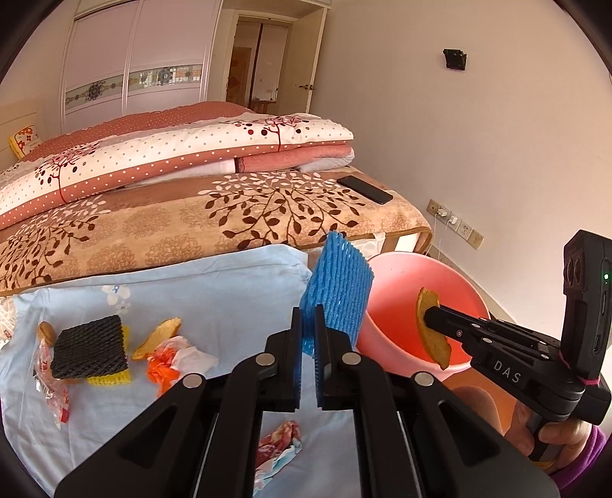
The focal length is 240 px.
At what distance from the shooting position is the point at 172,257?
0.347 meters

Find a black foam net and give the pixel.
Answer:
[90,347]

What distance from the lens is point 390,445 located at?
39mm

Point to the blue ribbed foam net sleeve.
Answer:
(339, 280)

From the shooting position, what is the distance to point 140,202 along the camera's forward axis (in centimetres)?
41.4

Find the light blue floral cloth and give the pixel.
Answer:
[214,291]

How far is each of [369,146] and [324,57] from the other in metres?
1.256

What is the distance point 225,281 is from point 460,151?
4.543 feet

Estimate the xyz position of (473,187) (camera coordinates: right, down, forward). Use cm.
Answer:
(92.5, -36.2, 103.6)

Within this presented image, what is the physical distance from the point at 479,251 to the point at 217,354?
135.7 centimetres

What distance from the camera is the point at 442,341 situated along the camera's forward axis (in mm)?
155

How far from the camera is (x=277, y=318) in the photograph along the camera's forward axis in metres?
0.279

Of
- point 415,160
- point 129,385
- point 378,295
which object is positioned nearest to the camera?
point 129,385

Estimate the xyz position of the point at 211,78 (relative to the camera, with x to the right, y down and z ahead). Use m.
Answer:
(-1.115, -2.026, 2.025)

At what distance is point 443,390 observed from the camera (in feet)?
0.180

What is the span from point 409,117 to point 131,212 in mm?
1620

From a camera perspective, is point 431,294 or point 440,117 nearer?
point 431,294

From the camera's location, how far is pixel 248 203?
46.0 cm

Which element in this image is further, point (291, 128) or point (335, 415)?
point (291, 128)

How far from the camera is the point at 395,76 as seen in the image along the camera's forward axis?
1262mm
